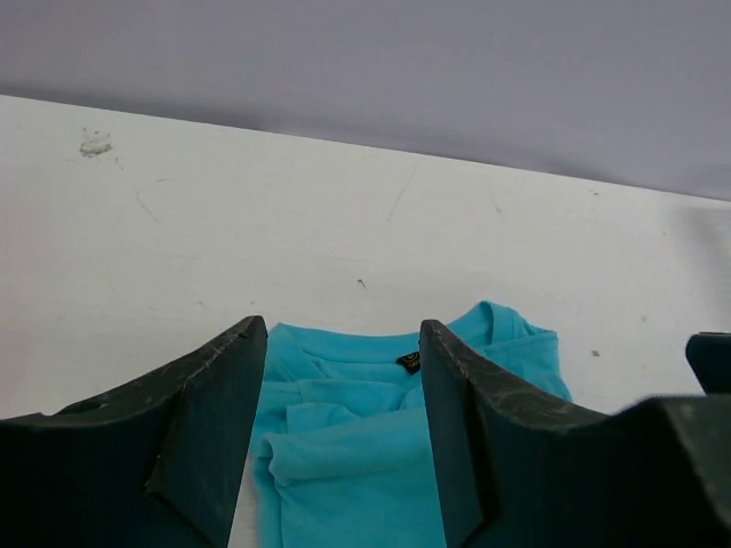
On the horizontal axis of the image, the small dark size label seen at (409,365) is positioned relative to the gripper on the right.
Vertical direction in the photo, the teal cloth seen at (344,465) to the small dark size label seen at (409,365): up.
